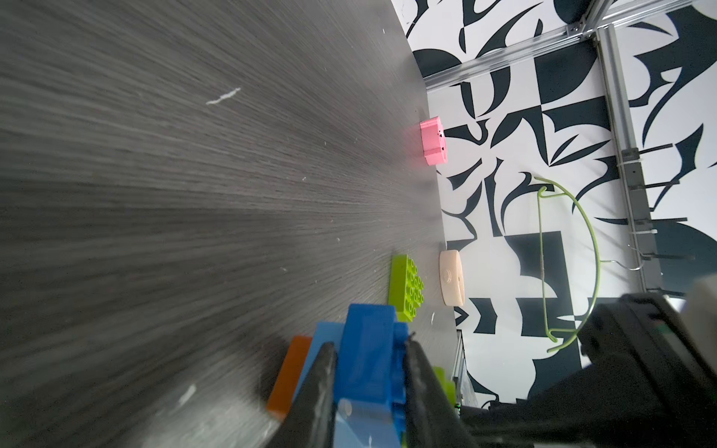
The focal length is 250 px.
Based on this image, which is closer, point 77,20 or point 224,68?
point 77,20

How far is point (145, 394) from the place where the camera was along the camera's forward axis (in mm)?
78

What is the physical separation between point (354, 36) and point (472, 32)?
20.23 inches

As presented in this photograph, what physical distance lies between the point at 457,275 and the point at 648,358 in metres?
0.466

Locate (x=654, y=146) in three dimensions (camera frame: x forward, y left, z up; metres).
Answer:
(0.582, -0.674, 0.150)

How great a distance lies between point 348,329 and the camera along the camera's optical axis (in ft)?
0.289

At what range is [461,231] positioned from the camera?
75.8 centimetres

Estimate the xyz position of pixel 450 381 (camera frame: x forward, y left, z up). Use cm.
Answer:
(52.8, -17.9, -32.7)

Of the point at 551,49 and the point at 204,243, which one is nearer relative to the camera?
the point at 204,243

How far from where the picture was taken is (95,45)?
0.252 ft

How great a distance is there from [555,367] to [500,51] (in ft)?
2.660

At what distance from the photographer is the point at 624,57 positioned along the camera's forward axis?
1.993ft

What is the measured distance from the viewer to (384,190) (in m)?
0.302

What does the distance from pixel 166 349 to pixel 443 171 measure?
2.579ft

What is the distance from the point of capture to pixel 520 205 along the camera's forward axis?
69.8 centimetres

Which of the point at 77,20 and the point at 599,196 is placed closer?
the point at 77,20

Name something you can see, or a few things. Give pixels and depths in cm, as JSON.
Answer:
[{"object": "orange brick", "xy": [291, 372], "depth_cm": 12.0}]

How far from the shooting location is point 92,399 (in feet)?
0.222
